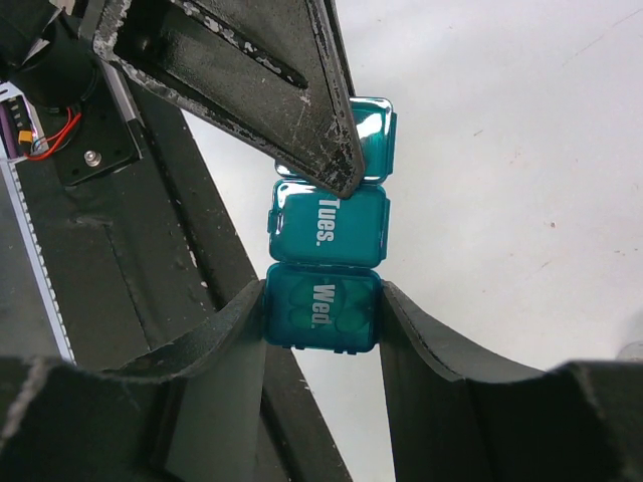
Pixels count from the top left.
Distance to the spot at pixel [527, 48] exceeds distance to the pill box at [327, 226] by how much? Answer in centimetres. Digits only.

25

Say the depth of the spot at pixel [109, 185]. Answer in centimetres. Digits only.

35

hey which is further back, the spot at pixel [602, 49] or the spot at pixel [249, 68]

spot at pixel [602, 49]

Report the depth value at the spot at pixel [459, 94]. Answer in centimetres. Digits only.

37

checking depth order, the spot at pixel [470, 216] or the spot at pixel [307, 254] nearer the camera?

spot at pixel [307, 254]

